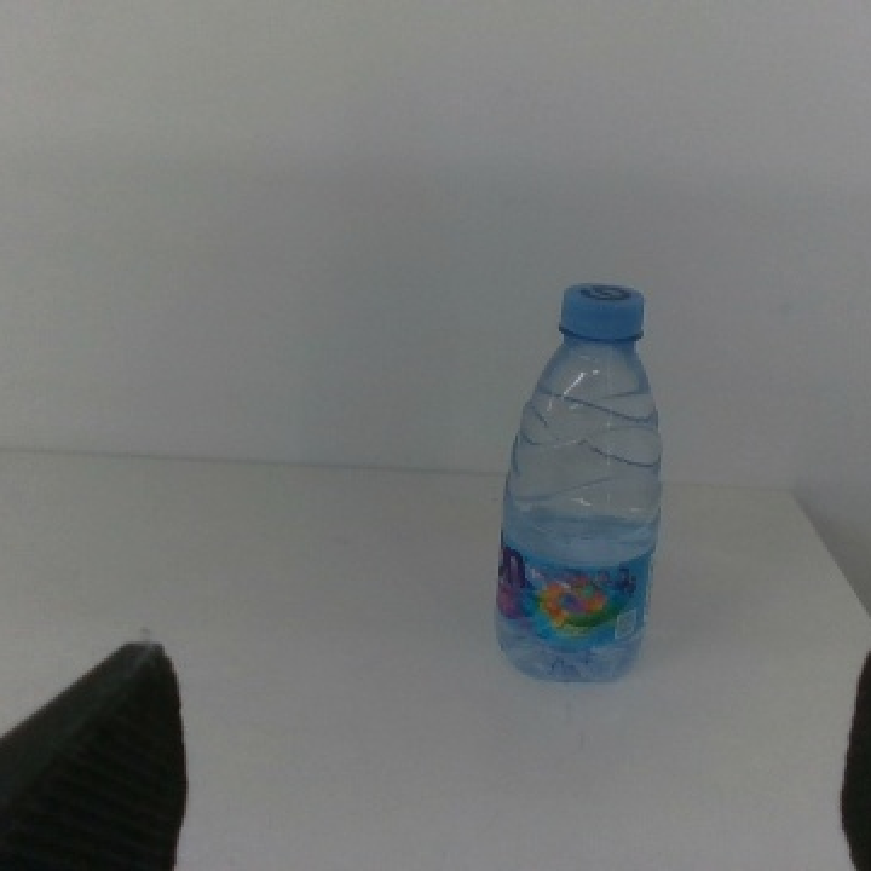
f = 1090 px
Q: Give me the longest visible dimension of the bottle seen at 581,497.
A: 6.5 in
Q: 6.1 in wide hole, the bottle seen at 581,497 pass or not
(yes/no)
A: Yes
